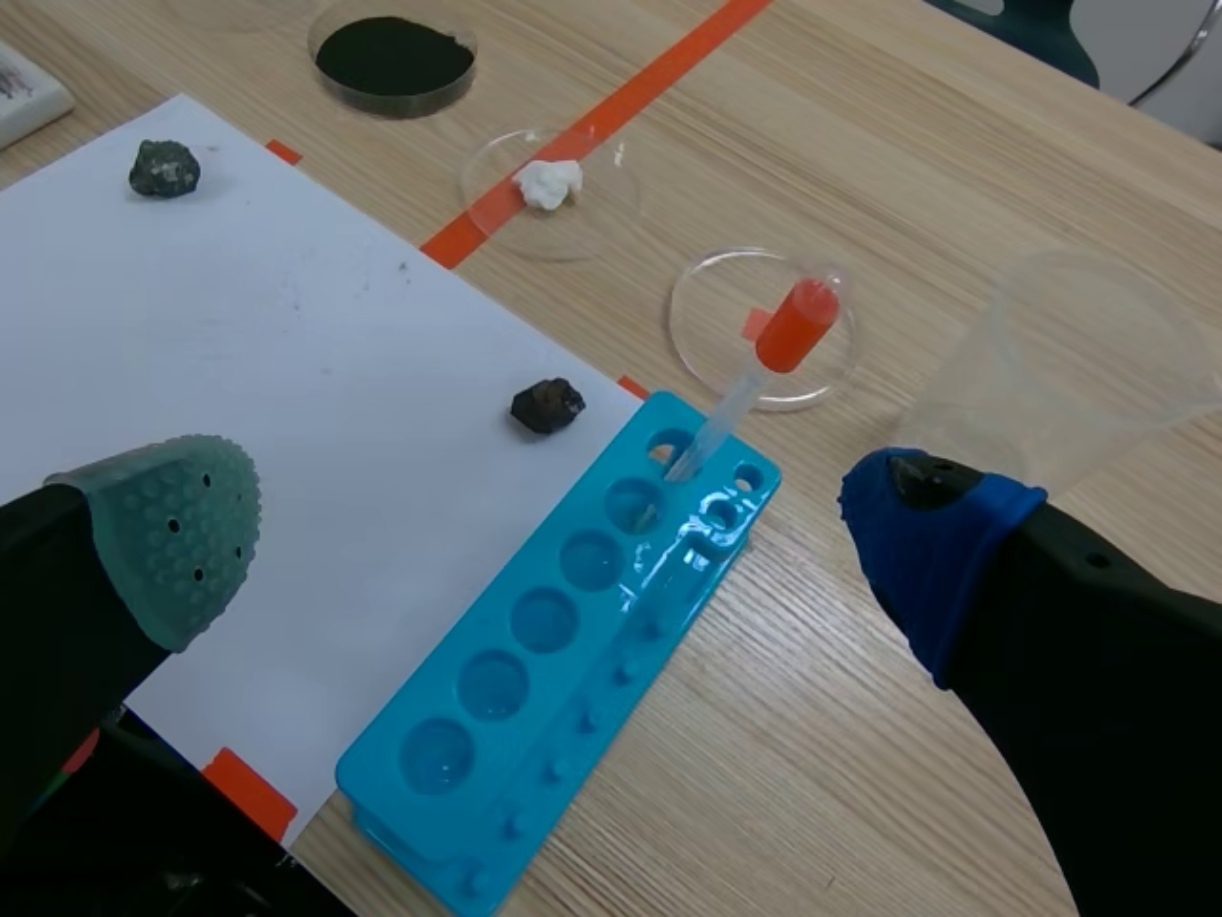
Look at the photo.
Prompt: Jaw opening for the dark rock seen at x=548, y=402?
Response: About 2.5 cm.

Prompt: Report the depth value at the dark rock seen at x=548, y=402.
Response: About 30.1 cm.

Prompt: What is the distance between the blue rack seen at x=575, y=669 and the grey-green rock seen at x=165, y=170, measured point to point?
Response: About 29.9 cm.

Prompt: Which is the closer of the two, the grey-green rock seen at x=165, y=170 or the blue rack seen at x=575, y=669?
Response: The blue rack.

